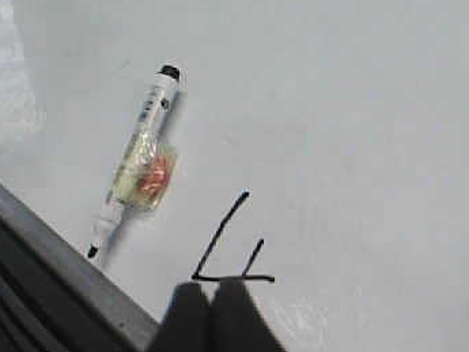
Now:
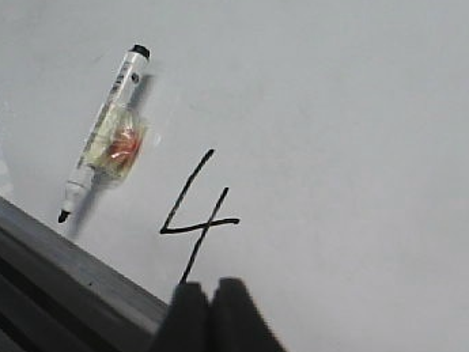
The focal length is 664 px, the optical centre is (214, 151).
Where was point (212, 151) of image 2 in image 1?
[247, 194]
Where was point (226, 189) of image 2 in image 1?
[261, 241]
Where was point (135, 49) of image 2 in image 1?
[164, 71]
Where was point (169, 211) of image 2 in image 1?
[201, 255]
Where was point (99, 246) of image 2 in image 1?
[130, 282]
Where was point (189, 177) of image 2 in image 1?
[222, 220]
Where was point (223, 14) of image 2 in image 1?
[260, 32]
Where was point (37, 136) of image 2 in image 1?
[64, 145]
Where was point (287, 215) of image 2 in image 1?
[326, 283]
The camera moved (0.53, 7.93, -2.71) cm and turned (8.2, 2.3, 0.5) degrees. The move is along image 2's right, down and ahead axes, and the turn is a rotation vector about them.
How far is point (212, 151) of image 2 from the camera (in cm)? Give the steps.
Same point in image 1: (247, 194)
Lens distortion: small
Without the rotation = (247, 194) rotated by (-8.2, -2.3, -0.5) degrees = (221, 291)
Parallax in y = 291 - 151 = 140 px
Pixels from centre = 291 - 151 = 140 px
Depth = (focal length × move down - pixels from centre × move ahead) / parallax = (664 × 7.93 - 140 × (-2.71)) / 140 = (5265.52 - (-379.4)) / 140 = 5644.92 / 140 = 40.3 cm
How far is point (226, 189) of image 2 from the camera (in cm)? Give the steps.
Same point in image 1: (261, 241)
Lens distortion: small
Without the rotation = (261, 241) rotated by (-8.2, -2.3, -0.5) degrees = (236, 340)
Parallax in y = 340 - 189 = 151 px
Pixels from centre = 340 - 151 = 189 px
Depth = (focal length × move down - pixels from centre × move ahead) / parallax = (664 × 7.93 - 189 × (-2.71)) / 151 = (5265.52 - (-512.19)) / 151 = 5777.71 / 151 = 38.3 cm
